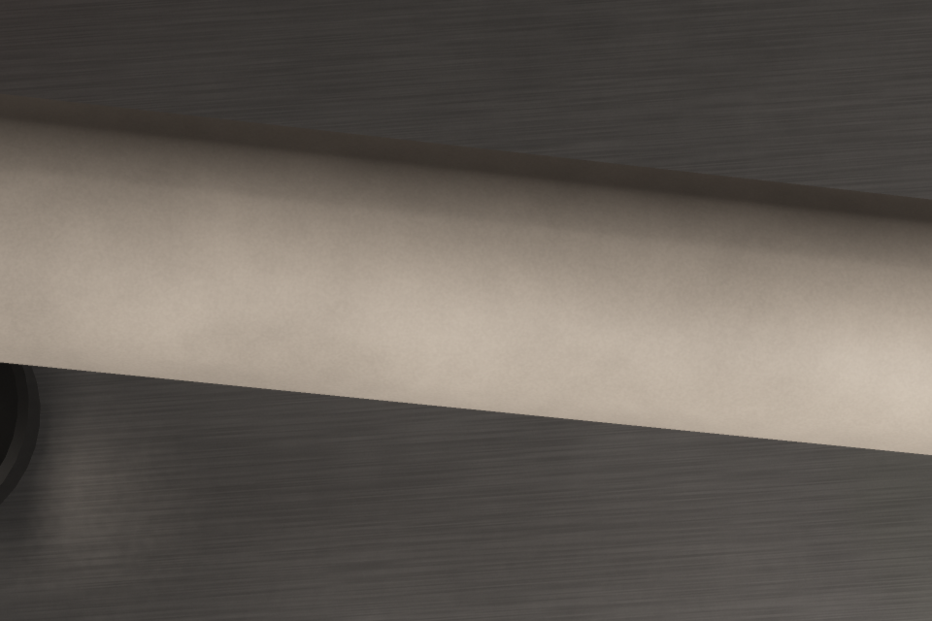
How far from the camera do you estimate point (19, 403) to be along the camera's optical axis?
3.495 ft

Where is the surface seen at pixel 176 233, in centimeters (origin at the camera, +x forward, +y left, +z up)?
(56.9, 6.8, 1.8)

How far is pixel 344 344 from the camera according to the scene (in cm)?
58.1

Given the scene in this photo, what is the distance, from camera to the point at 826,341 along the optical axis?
59.0 cm

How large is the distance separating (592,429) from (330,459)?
0.392ft

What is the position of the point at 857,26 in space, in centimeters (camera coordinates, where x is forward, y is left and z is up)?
(112.2, -18.2, 13.2)

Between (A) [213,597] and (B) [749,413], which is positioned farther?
(A) [213,597]

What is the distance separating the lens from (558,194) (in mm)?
589

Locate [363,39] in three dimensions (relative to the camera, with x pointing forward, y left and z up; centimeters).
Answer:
(112.4, 4.8, 12.6)

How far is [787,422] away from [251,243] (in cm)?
14.2

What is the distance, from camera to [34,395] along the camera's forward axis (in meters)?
1.08

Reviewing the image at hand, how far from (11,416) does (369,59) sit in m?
0.23

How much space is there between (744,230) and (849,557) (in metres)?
0.52

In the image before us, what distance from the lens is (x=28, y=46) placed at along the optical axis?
1126mm

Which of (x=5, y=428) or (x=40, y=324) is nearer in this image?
(x=40, y=324)

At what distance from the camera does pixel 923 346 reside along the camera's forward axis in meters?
0.59

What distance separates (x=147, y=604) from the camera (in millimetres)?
1084

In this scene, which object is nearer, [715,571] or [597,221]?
[597,221]

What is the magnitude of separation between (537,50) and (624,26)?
42 mm

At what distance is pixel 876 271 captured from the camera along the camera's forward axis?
593 mm

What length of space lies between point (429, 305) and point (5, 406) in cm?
52.5
